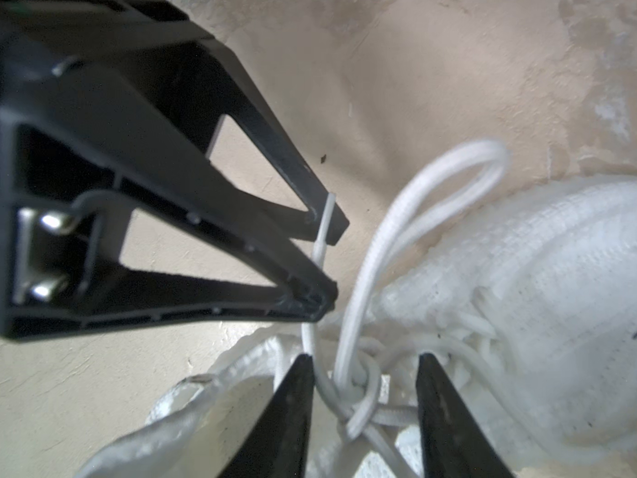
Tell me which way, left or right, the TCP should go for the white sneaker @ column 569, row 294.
Right

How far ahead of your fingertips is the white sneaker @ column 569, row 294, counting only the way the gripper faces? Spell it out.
Four centimetres

